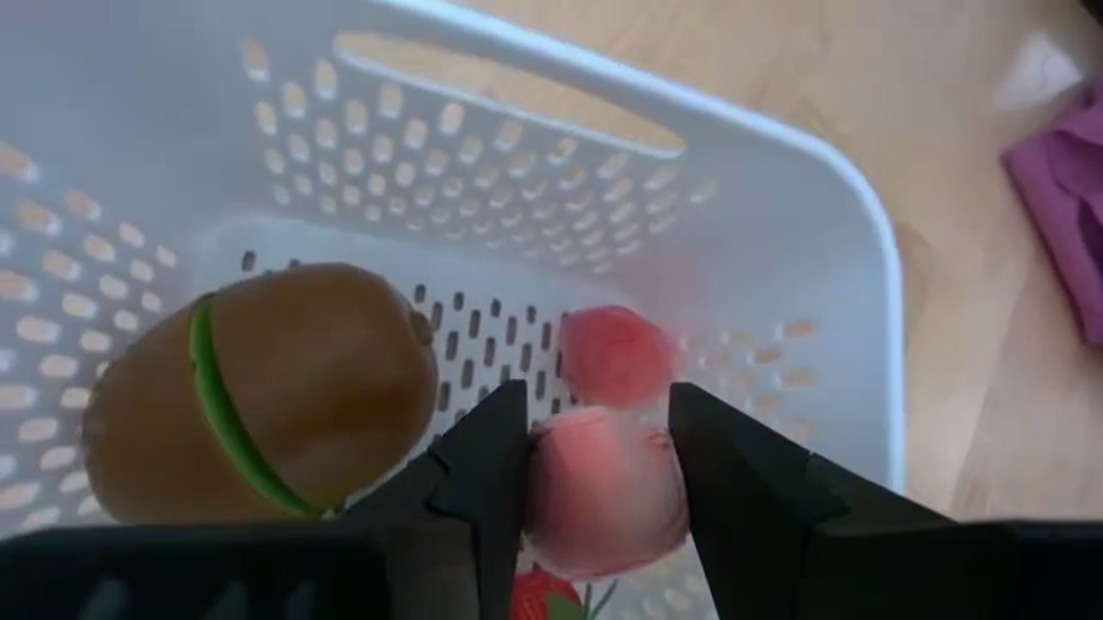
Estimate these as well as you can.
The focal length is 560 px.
Q: Does the pink ball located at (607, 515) have a width below 10 millimeters? Return a boolean.
A: False
Q: Compared with the red strawberry located at (529, 591), is the pink ball farther from the camera or closer to it?
A: Closer
